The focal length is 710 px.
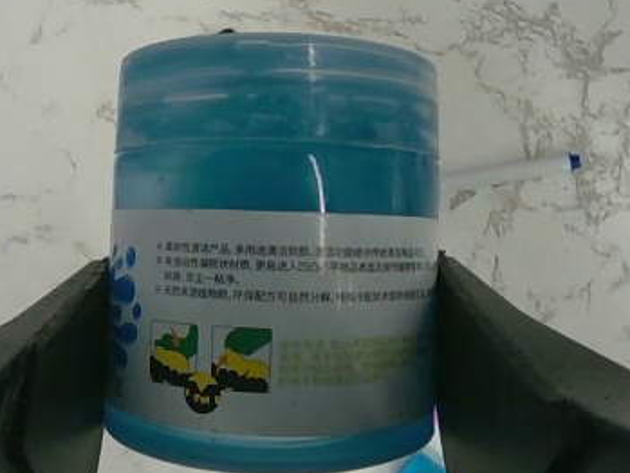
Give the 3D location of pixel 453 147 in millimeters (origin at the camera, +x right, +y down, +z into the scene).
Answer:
(74, -48, 380)

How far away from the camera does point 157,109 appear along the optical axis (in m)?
0.117

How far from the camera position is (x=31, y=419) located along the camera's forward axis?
0.296 ft

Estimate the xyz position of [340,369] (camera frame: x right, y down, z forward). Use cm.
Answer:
(0.4, 2.0, 11.2)

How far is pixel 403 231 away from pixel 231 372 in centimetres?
3.6

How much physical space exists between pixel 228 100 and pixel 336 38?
0.020 metres

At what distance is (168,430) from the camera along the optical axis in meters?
0.113

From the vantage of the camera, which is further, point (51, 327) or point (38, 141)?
point (38, 141)

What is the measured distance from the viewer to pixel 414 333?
122 millimetres

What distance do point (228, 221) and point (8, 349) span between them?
0.037 meters

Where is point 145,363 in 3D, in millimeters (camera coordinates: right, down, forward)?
(-28, 21, 116)

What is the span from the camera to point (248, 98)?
0.111 metres

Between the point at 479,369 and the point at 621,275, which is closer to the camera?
the point at 479,369

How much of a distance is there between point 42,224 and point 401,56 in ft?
1.224

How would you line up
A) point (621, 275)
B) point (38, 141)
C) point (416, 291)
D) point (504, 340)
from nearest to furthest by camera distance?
point (504, 340), point (416, 291), point (621, 275), point (38, 141)

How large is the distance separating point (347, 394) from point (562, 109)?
0.971 feet

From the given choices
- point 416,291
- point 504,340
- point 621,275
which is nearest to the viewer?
point 504,340

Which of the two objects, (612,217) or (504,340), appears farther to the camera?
(612,217)

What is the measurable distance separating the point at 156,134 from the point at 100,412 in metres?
0.049

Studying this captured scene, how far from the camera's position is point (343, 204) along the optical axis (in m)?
0.113

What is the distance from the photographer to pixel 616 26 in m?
0.359

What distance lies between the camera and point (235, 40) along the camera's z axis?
11.3 cm

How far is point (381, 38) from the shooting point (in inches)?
15.29
